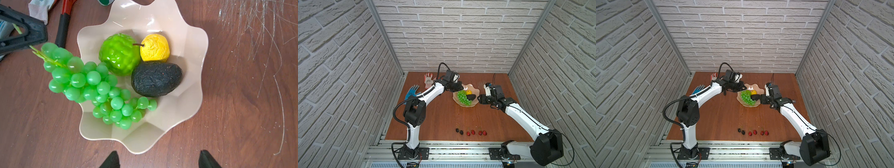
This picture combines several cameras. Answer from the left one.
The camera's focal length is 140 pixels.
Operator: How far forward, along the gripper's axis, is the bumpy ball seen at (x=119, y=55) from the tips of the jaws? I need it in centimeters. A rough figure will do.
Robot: about 16 centimeters
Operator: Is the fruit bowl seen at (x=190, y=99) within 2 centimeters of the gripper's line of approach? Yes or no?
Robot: no
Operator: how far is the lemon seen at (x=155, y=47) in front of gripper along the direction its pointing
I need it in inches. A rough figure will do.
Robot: about 6 inches
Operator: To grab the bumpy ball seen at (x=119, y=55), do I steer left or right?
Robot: left
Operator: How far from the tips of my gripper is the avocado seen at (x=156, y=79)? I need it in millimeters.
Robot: about 124 millimeters
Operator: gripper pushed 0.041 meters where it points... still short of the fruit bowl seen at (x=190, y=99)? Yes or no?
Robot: yes
